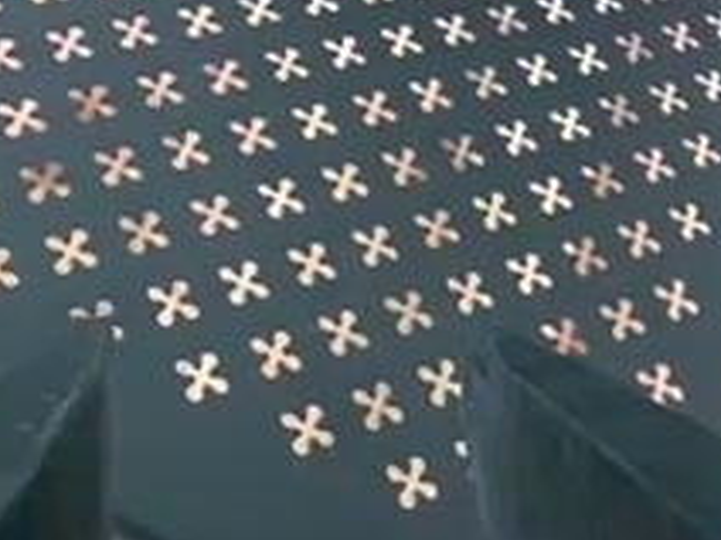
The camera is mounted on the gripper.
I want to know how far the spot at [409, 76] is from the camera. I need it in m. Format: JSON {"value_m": 0.185}
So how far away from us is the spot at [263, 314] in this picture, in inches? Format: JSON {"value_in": 6.2}
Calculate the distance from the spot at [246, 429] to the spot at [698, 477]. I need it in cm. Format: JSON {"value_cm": 8.2}
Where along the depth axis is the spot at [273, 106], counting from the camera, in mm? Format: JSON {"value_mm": 173}
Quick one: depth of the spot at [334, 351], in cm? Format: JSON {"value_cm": 15.8}
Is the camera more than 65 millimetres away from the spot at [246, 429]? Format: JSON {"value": true}
